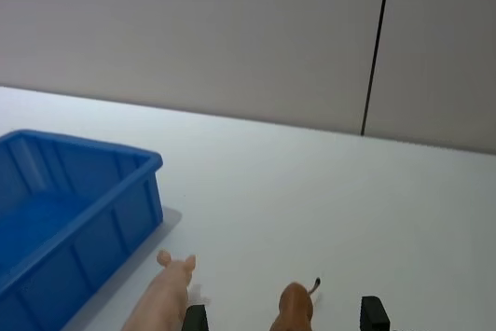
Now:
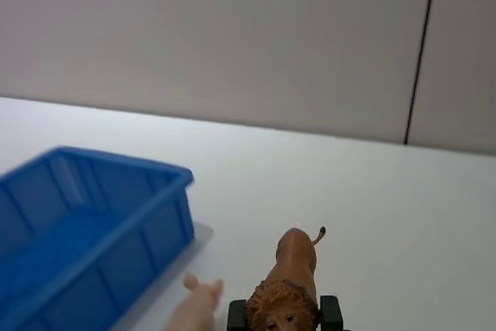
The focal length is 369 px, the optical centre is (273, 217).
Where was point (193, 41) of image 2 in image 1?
[157, 27]
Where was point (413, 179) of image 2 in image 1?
[369, 167]
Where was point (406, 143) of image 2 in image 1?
[362, 134]
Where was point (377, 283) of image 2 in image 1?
[336, 260]
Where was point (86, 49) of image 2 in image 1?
[41, 30]
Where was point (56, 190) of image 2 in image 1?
[17, 173]
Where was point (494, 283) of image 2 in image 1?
[438, 258]
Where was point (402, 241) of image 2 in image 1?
[359, 222]
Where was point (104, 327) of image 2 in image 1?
[76, 305]
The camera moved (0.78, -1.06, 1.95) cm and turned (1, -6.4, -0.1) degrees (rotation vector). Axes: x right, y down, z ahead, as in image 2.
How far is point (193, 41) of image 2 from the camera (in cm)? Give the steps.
Match in image 1: (157, 27)
Lens distortion: small
Without the rotation = (157, 27) rotated by (-1, 6.4, 0.1) degrees = (202, 40)
Shift in x = 202 - 193 = 9 px, too small to triangulate
Estimated depth ≈ 54.3 cm
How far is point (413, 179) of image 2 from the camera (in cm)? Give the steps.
Match in image 1: (369, 167)
Lens distortion: small
Without the rotation = (369, 167) rotated by (-1, 6.4, 0.1) degrees = (414, 172)
Shift in y = 172 - 179 = -7 px, too small to triangulate
Estimated depth ≈ 43.0 cm
